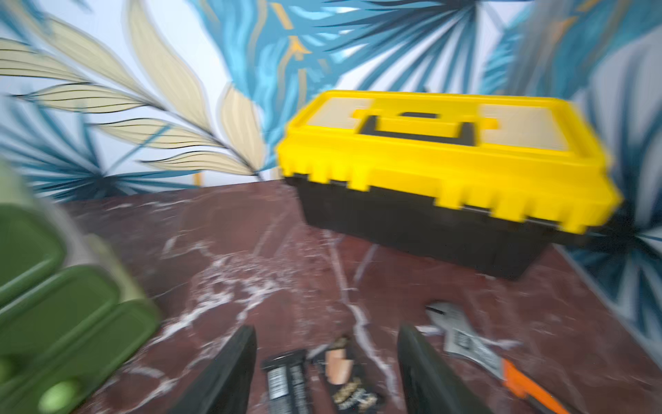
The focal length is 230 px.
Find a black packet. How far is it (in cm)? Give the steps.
Pixel: (283, 367)
Opposite edges: (267, 385), (305, 381)
Size in the image = √((305 − 267)² + (385 − 381)²) = 38 px
Actual size ≈ 4.3 cm
Depth = focal length × actual size / size in the image = 230 × 4.3 / 38 = 26.0 cm
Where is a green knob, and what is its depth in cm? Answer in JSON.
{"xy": [58, 395], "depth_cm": 25.5}
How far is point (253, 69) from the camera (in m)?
0.422
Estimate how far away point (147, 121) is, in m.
0.470
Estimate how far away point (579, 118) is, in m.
0.246
